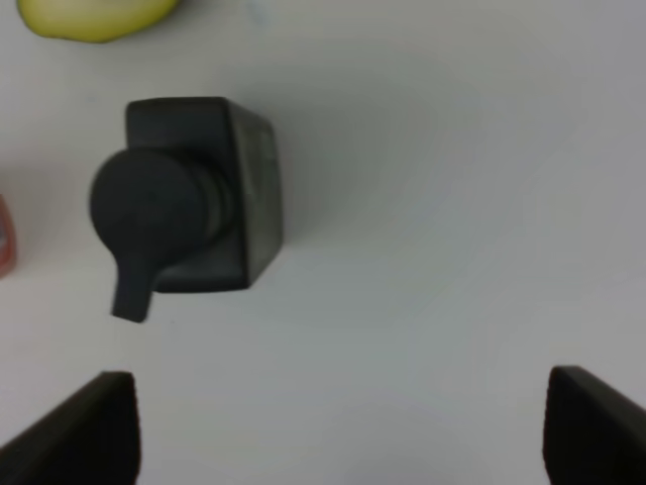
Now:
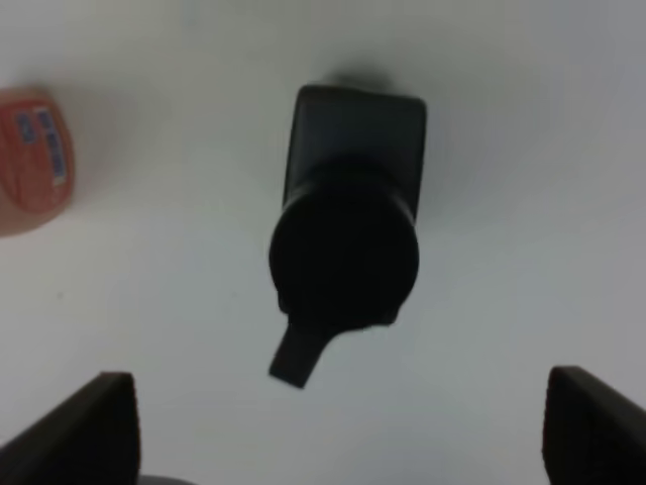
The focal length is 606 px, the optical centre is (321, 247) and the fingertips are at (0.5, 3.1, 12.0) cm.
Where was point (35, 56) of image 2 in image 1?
out of view
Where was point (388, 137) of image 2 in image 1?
[199, 130]
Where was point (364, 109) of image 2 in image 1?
[176, 111]
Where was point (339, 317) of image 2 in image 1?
[149, 248]
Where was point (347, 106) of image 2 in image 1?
[164, 111]
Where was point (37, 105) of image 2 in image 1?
out of view
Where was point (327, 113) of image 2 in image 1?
[150, 120]
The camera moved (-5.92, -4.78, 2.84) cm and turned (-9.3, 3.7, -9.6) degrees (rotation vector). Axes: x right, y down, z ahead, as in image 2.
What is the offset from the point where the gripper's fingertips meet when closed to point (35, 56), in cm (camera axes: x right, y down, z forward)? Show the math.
Same point in image 1: out of view, so can't triangulate
Depth by eye: about 24.7 cm
Right of the camera: about -11.5 cm
Down from the camera: about -7.7 cm
From the fingertips = (right, down, depth) - fingertips = (-11.5, -7.7, 24.7) - (0.5, 3.1, 12.0) = (-12.0, -10.8, 12.7) cm
Between the fingers? no
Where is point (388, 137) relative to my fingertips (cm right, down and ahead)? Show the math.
Same point in image 1: (199, 130)
Lens distortion: small
Corrected for the turn = (199, 130) rotated by (9.3, -3.7, 9.6) degrees = (182, -2)
Parallax in x = 182 - 388 = -206 px
Pixels from centre = 182 - 321 = -139 px
Depth = (focal length * move right - pixels from centre * move ahead) / parallax = (606 * (-5.92) - (-139) * 2.84) / (-206) = (-3587.52 - (-394.76)) / (-206) = -3192.76 / (-206) = 15.5 cm
Right of the camera = (x - centre x) * depth / focal length = (388 - 321) * 15.5 / 606 = 1.7 cm
Down from the camera = (y - centre y) * depth / focal length = (137 - 247) * 15.5 / 606 = -2.8 cm
From the fingertips = (right, down, depth) - fingertips = (1.7, -2.8, 15.5) - (0.5, 3.1, 12.0) = (1.2, -5.9, 3.5) cm
Between the fingers? no
